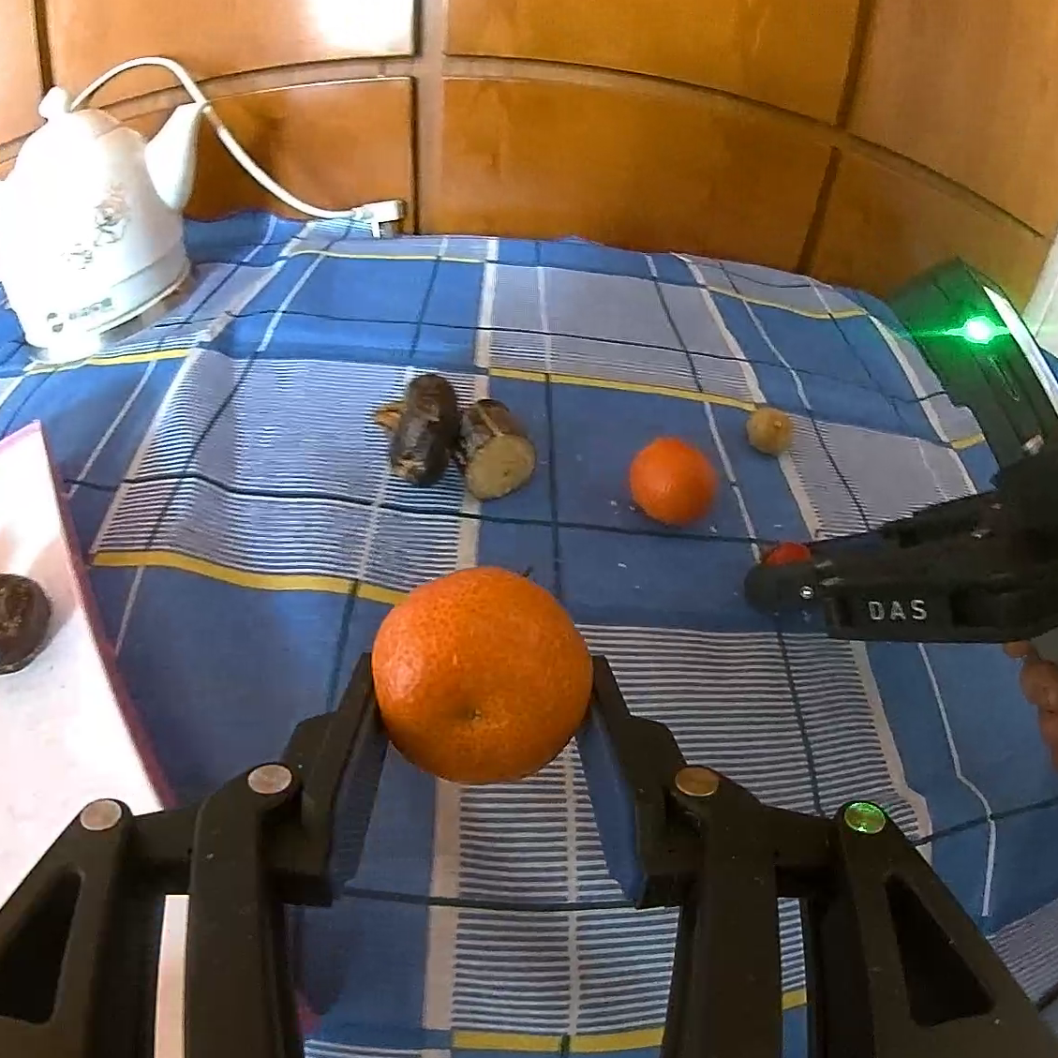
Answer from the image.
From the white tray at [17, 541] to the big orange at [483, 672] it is 0.26 meters.
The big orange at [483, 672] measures 0.04 meters across.
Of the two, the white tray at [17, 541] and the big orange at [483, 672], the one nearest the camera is the big orange.
